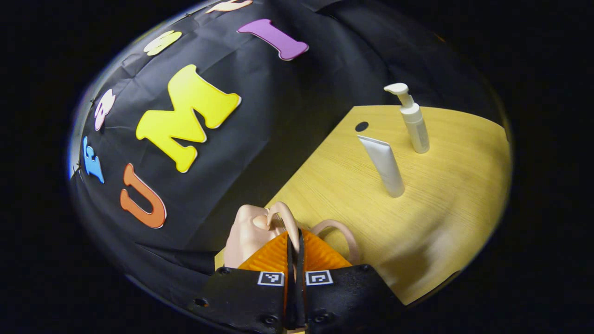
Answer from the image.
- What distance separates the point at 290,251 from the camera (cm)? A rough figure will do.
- 10 centimetres from the camera.
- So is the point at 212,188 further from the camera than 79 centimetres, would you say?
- Nope.
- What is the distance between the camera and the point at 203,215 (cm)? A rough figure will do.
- About 50 centimetres from the camera.
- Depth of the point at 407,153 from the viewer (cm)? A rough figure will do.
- Somewhere near 26 centimetres.
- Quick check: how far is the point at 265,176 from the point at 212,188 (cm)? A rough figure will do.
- Close to 21 centimetres.
